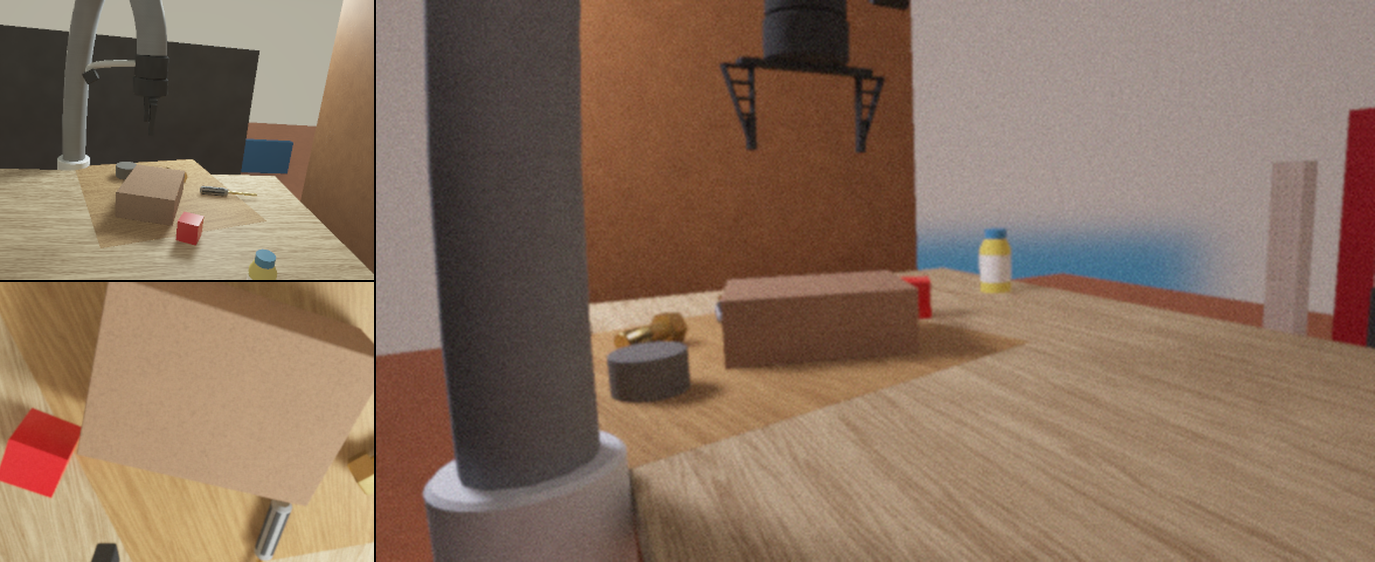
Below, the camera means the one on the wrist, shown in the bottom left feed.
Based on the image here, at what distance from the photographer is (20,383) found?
1.069ft

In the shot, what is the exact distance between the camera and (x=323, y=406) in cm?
25.2

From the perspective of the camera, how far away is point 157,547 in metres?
0.42

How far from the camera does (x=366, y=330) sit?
0.28 meters

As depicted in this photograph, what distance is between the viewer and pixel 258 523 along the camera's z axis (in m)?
0.40
